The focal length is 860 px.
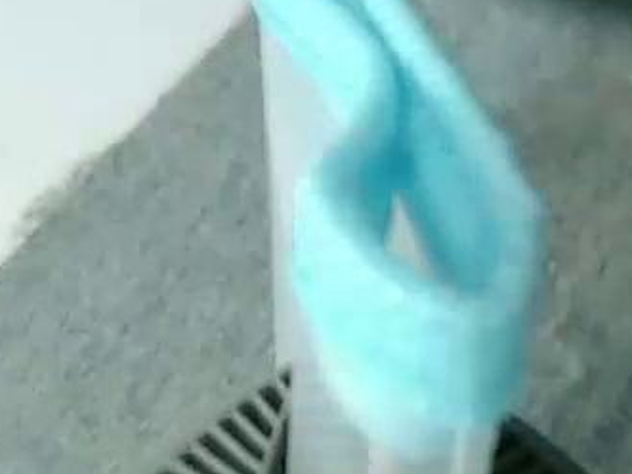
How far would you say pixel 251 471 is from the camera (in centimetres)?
7.3

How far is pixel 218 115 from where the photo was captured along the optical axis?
0.342 m

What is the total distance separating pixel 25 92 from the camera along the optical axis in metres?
0.400

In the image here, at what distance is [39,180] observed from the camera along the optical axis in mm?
377

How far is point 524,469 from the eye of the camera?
72 millimetres

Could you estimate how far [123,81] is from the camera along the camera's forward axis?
0.375m
